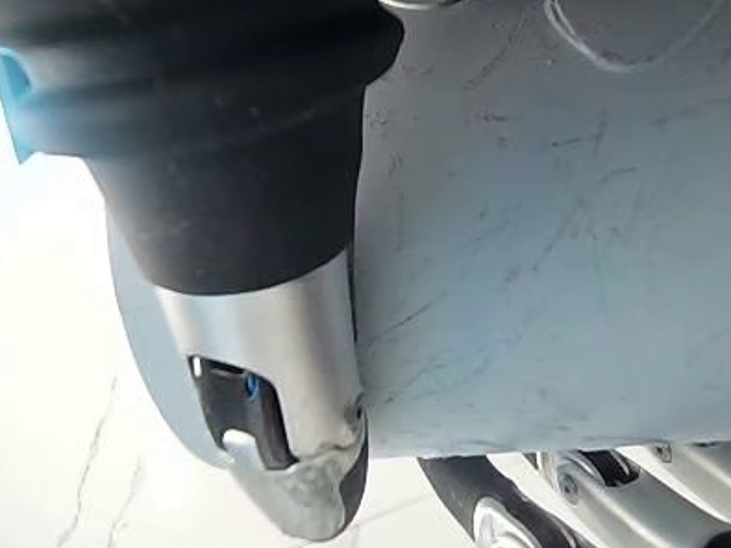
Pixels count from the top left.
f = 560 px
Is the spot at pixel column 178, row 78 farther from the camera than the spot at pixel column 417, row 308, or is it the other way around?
The spot at pixel column 417, row 308

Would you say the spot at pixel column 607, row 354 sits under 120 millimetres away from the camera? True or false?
True

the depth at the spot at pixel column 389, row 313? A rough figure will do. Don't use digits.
Eighty-two millimetres

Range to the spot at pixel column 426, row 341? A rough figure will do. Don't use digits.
Eighty-two millimetres

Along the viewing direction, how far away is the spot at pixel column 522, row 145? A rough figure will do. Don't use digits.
Seventy-seven millimetres

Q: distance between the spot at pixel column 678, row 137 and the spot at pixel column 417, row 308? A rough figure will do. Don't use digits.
Forty-four millimetres

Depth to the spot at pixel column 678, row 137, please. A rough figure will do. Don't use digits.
Seventy-eight millimetres

